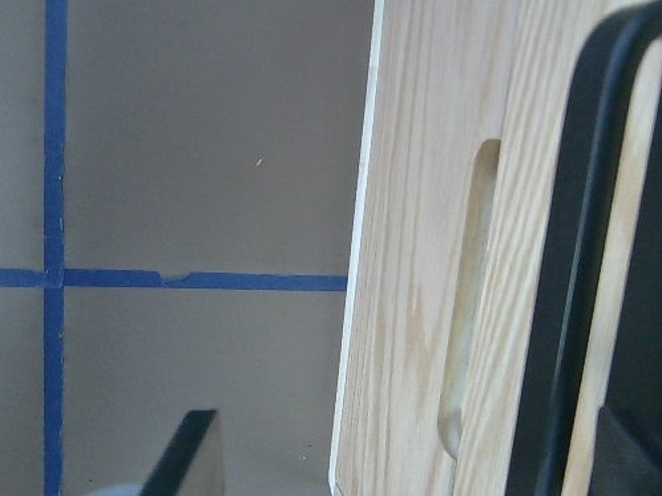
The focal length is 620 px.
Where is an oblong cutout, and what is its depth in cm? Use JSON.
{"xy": [471, 305], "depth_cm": 24.1}
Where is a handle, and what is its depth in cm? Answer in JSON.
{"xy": [577, 293], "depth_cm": 12.8}
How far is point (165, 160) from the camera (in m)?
0.339
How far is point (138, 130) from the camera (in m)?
0.332
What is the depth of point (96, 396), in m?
0.355
